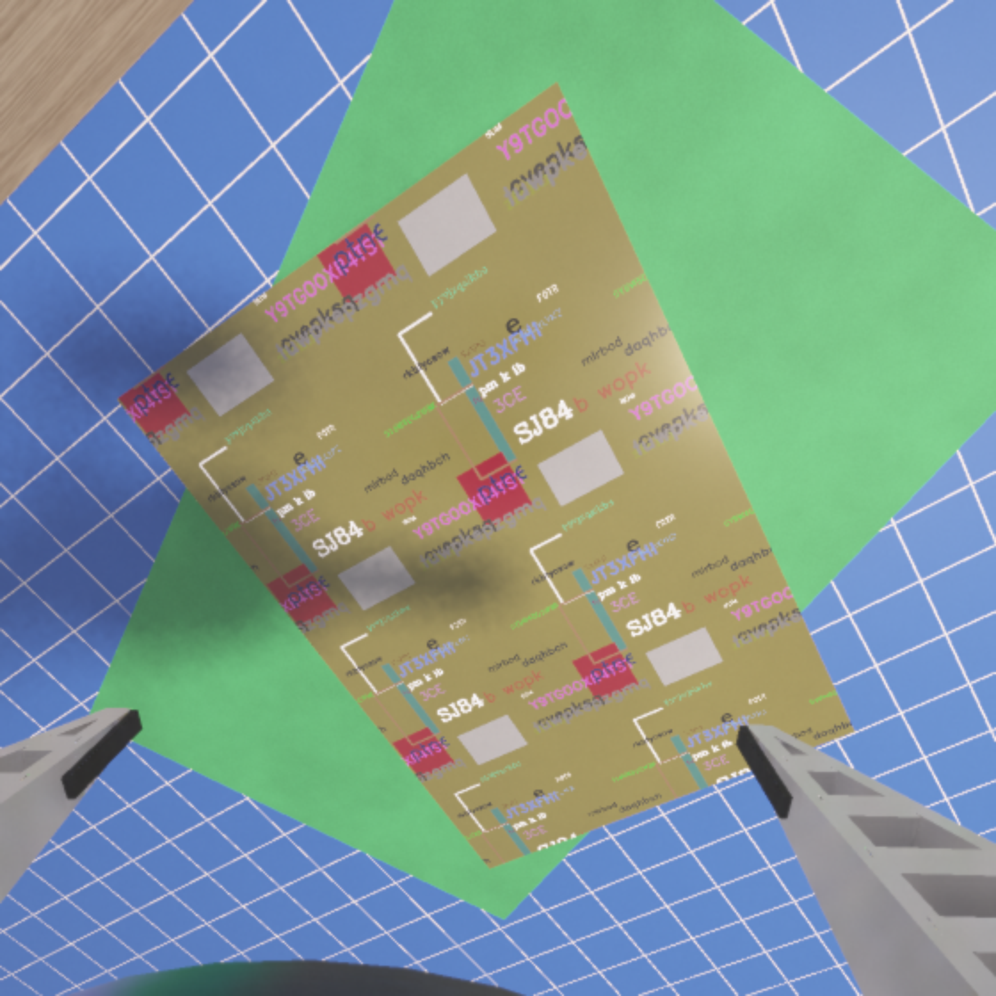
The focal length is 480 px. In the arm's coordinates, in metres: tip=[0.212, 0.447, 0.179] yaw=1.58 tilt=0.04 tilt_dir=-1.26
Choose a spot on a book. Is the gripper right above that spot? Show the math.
Book: at (498, 498)
Where the gripper would land: (479, 538)
Error right in the picture ≈ 0.007 m
Error up in the picture ≈ 0.015 m
Picture right, in the arm's axes = (cos(yaw), sin(yaw)) = (cos(1.58), sin(1.58)) = (-0.009, 1.000)
Picture up, in the arm's axes = (-sin(yaw), cos(yaw)) = (-1.000, -0.009)
Move = error right × picture right + error up × picture up = 0.007 × (-0.009, 1.000) + 0.015 × (-1.000, -0.009) = (-0.015, 0.007) m
New position = tip + move = (0.212, 0.447) + (-0.015, 0.007) = (0.197, 0.454) m
Length of the move = √((-0.015)² + 0.007²) = 0.017 m
Lined up (within 0.02 m)? 0.017 < 0.02, so yes
